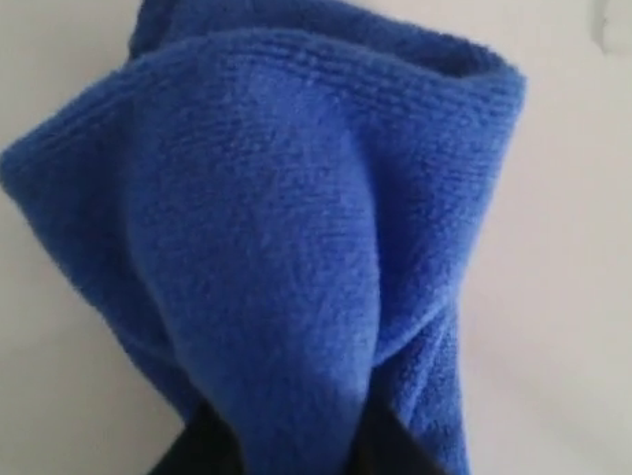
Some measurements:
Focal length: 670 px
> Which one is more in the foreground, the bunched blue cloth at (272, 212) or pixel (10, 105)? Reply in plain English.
I'd say the bunched blue cloth at (272, 212).
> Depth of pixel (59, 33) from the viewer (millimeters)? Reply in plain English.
Roughly 120mm from the viewpoint.
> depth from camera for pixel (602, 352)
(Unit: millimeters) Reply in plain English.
It's 149mm away.
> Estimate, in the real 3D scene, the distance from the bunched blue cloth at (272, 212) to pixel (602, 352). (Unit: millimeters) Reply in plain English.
It's about 97mm.
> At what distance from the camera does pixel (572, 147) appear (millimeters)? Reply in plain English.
145mm.
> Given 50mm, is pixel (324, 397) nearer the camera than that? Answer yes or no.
no
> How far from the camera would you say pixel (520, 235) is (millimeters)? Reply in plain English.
Estimated at 143mm.
